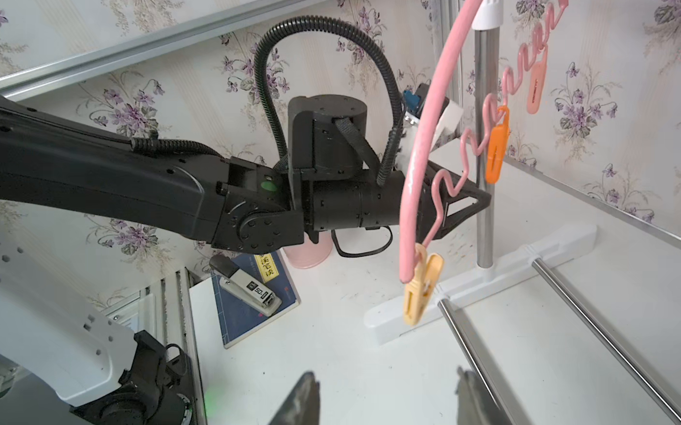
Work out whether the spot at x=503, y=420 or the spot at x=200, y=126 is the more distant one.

spot at x=200, y=126

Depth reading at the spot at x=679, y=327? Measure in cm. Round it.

37

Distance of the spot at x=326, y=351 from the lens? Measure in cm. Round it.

50

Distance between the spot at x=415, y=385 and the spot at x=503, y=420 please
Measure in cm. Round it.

40

